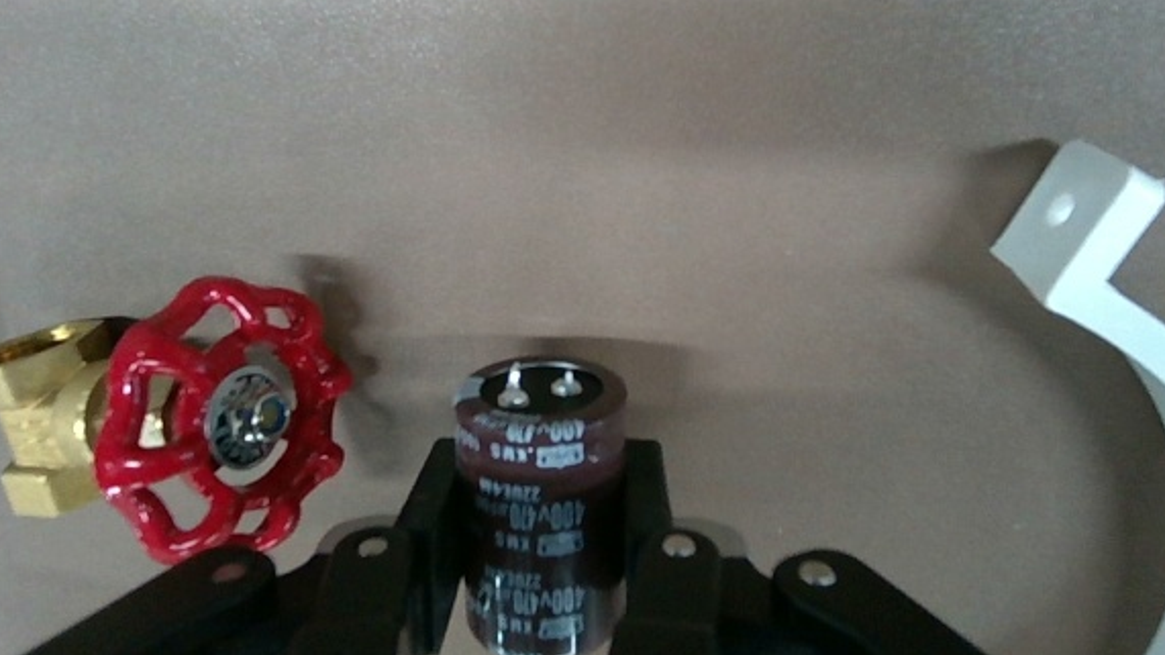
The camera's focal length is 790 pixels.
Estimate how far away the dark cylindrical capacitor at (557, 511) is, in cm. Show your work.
Physical size ≈ 2.6 cm
Edges: (472, 511), (623, 511)
Apparent size = 623 − 472 = 151 px
Distance = focal length × physical size ÷ apparent size = 790 × 2.6 ÷ 151 = 13.6 cm
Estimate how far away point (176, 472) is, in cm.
12.8
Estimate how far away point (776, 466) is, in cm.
16.7
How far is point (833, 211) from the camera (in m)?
0.153
